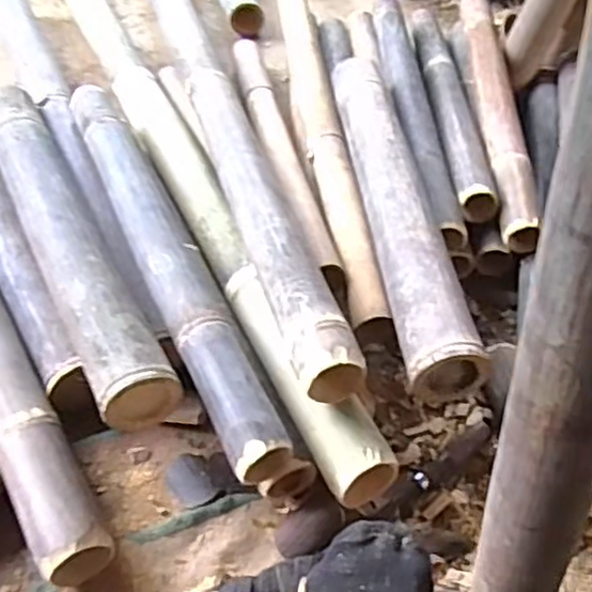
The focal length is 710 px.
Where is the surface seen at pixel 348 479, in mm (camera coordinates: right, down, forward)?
(51, 176, 686)

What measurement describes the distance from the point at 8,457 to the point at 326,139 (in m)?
0.587

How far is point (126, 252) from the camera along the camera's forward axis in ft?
2.859

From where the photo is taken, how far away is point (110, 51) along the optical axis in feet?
4.023

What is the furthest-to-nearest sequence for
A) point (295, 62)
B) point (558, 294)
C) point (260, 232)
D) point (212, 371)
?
point (295, 62)
point (260, 232)
point (212, 371)
point (558, 294)

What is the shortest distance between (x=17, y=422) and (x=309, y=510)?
12.24 inches

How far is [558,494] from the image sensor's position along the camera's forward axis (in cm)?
42.9

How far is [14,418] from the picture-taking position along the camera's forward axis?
2.428ft

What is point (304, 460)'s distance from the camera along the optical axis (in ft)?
2.406

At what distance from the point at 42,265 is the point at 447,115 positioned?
0.632 m

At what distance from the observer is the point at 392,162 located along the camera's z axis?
911 mm

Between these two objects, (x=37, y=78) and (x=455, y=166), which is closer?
(x=455, y=166)

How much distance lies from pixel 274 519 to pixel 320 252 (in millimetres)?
306

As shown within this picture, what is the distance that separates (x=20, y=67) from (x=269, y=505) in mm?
859

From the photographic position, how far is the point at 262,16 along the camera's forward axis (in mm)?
1397

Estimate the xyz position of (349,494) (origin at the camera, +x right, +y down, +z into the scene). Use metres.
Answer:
(0.053, 0.192, 0.691)

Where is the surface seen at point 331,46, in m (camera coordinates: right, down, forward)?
(0.065, -0.454, 1.266)

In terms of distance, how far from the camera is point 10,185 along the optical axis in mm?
917

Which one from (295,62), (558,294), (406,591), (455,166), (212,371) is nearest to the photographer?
(558,294)

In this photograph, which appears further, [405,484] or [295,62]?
[295,62]

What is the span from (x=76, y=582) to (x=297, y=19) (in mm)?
946

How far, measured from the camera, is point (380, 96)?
1.027 metres

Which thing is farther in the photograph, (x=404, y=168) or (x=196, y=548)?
(x=404, y=168)
